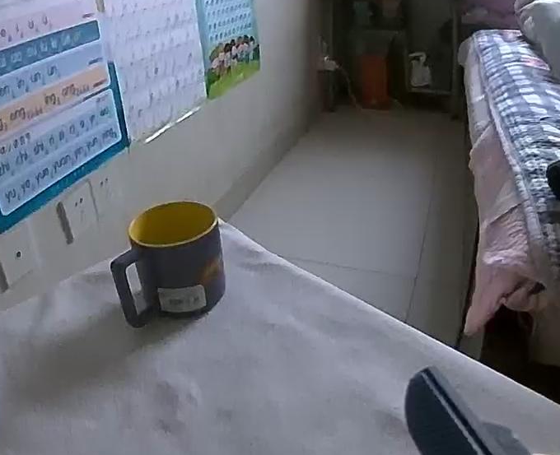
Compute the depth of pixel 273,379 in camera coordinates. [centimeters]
Close to 39.7 centimeters.
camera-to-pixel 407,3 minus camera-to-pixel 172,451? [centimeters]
The gap is 198.8 centimeters.
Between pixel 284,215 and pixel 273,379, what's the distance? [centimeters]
118.0 centimeters or so.
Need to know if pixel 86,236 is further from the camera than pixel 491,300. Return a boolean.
True
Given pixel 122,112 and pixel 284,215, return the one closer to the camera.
Pretty sure it's pixel 122,112.
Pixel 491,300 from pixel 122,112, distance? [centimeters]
I'd say 82.4 centimeters.
